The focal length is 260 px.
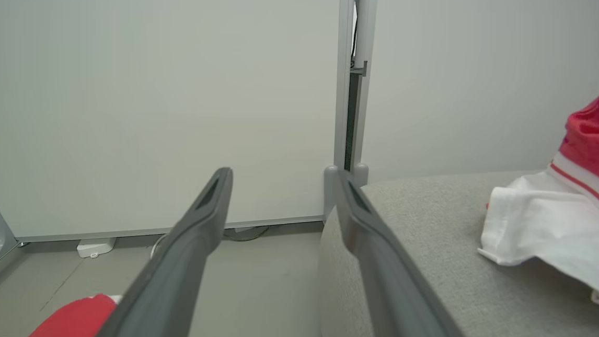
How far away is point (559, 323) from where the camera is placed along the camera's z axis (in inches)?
7.22

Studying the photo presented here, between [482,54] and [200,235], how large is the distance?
764 millimetres

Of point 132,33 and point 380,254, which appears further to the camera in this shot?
point 132,33

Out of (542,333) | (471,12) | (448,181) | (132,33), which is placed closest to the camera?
(542,333)

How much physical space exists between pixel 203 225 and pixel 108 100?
2.115 feet

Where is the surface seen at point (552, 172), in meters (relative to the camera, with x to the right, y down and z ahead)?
(0.229, 0.003, 0.233)

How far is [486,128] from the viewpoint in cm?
70.8

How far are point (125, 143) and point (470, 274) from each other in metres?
0.700

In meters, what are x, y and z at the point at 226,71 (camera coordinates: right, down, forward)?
(-0.164, -0.215, 0.554)

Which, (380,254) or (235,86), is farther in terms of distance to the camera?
(235,86)

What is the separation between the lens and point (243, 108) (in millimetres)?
598

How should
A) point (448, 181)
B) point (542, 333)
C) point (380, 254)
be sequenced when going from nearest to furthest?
point (380, 254) < point (542, 333) < point (448, 181)

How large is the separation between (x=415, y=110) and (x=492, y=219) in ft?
1.526

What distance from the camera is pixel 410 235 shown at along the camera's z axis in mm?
292

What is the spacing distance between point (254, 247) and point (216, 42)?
1.850 ft

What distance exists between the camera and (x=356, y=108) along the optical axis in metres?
0.638

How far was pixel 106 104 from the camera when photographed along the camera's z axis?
0.551 metres

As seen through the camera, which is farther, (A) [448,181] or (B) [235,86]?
(B) [235,86]

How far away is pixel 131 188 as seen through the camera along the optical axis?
0.653 m

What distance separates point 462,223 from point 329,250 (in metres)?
0.173

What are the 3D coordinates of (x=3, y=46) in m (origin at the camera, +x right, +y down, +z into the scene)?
(-0.632, -0.262, 0.468)

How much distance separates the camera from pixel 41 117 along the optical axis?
543 millimetres

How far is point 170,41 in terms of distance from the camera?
51.2 centimetres
